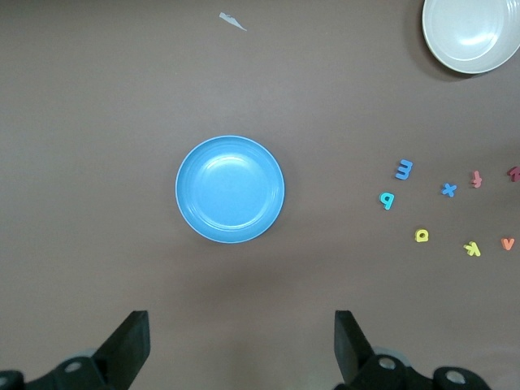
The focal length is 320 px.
Can the hand, opened 11 in, get around the blue plate? Return JSON.
Answer: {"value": true}
